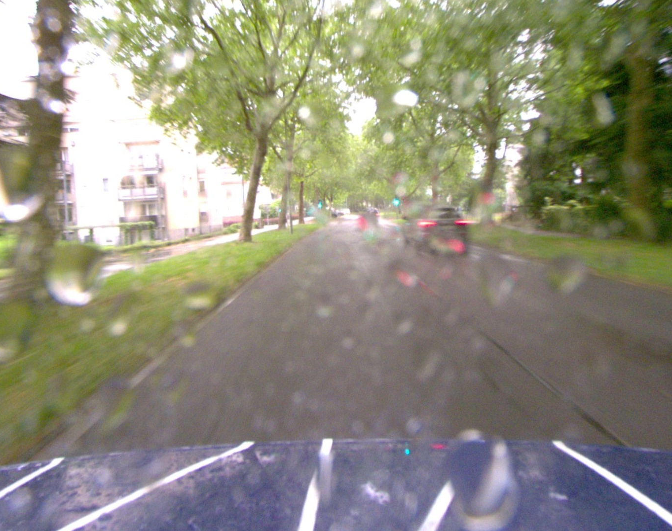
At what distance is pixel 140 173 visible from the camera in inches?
1564

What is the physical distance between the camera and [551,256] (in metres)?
12.1

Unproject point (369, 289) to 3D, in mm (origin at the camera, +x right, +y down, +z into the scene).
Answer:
(659, 466, 9180)

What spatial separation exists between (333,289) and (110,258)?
1581cm

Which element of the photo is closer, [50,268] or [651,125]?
[50,268]

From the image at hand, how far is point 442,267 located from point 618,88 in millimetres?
14955

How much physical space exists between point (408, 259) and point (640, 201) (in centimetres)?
702

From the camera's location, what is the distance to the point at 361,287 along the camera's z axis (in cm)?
947

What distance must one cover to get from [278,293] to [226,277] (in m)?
2.49

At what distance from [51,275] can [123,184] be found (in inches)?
1485

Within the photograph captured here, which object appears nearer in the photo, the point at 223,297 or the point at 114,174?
the point at 223,297

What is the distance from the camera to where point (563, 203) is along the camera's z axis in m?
30.9

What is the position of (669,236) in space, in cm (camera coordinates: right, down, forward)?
(1461, -133, 1991)

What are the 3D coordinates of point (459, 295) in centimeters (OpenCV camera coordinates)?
(221, 52, 825)

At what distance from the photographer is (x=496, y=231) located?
908 inches

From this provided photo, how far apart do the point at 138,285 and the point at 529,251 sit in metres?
10.9

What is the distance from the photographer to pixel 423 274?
10798 millimetres

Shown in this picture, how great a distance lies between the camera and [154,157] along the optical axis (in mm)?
39366

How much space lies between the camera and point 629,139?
14.9 meters

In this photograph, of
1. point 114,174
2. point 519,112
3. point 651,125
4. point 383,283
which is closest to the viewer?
point 383,283

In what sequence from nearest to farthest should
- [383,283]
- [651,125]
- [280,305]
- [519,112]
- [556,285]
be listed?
[280,305] < [556,285] < [383,283] < [651,125] < [519,112]

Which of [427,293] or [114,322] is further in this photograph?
[427,293]

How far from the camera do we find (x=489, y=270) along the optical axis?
11349 mm
